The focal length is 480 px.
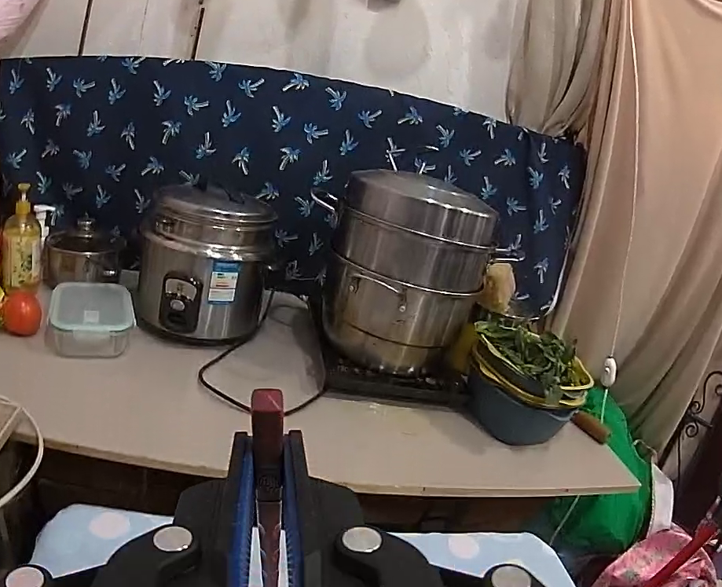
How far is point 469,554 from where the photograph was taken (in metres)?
0.569

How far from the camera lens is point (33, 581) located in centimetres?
5.1

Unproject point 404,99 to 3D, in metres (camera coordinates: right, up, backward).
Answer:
(0.111, 0.432, -1.022)

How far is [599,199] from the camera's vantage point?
1055mm

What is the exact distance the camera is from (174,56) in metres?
0.981

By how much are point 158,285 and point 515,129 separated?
2.919 feet

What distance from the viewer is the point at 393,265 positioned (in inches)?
30.42

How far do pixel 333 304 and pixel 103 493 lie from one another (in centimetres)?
51.3

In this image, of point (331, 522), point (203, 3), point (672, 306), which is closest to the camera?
point (331, 522)

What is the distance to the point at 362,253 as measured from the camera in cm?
79.3

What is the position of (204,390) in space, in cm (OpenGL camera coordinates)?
(-24.2, -15.2, -71.7)

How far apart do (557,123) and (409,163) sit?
1.403 ft

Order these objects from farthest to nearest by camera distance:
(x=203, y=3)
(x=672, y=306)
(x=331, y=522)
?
(x=672, y=306) → (x=203, y=3) → (x=331, y=522)

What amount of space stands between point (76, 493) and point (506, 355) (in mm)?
756

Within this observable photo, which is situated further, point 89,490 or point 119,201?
point 119,201

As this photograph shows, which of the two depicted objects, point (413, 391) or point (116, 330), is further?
point (413, 391)

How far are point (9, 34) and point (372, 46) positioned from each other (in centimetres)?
86.2

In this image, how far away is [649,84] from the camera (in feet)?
3.125

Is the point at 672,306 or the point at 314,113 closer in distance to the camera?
the point at 314,113

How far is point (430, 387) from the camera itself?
0.844 meters

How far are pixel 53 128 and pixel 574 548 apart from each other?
154.1 cm

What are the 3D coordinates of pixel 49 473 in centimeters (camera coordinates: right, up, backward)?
(-50.0, -29.7, -62.9)

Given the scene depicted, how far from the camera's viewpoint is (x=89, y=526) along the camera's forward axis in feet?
1.461
